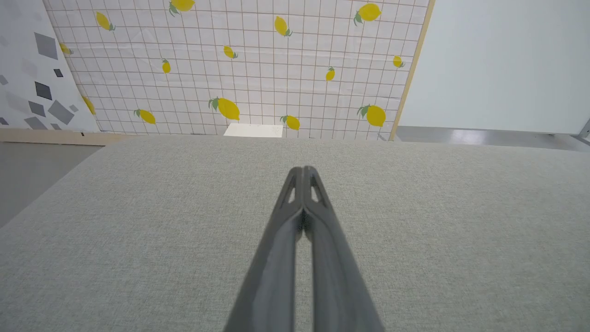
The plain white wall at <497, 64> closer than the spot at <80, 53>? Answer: Nope.
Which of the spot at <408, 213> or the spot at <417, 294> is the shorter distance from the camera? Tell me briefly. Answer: The spot at <417, 294>, by the look of it.
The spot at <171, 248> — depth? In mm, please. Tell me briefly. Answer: I'd estimate 213 millimetres.
